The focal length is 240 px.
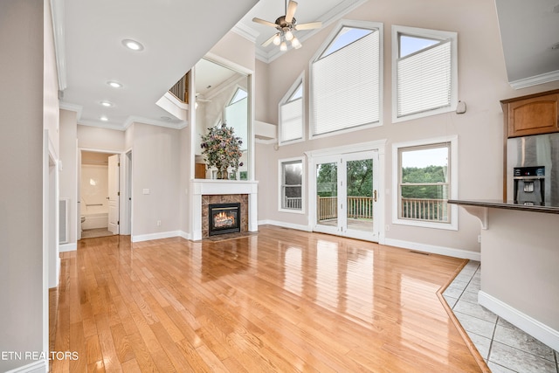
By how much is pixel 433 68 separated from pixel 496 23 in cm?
97

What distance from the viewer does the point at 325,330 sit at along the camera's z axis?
2.04 m

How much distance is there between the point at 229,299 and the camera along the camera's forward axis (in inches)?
104

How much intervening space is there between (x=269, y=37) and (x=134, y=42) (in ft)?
18.3

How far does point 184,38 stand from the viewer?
2639mm

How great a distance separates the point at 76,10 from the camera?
7.30ft

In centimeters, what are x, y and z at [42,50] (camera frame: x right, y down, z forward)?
(-156, -90, 158)

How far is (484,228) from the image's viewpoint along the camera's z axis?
95.7 inches

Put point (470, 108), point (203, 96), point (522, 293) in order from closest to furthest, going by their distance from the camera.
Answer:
point (522, 293) < point (470, 108) < point (203, 96)

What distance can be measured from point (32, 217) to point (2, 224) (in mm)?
132

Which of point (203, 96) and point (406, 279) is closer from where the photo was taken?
point (406, 279)

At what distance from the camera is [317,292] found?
2.81 m

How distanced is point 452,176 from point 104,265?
238 inches

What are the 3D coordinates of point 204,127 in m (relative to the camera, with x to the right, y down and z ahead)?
(-2.16, -1.72, 6.92)

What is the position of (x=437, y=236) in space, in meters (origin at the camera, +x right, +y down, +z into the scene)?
(2.94, 0.93, 4.45)

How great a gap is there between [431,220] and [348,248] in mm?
1651

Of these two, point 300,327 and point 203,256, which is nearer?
point 300,327

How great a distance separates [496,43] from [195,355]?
18.8ft

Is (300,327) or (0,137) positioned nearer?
(0,137)

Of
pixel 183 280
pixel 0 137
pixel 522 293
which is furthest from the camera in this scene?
pixel 183 280

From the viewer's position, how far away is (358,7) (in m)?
5.70

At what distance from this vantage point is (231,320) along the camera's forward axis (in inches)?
87.0

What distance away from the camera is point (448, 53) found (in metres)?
4.33
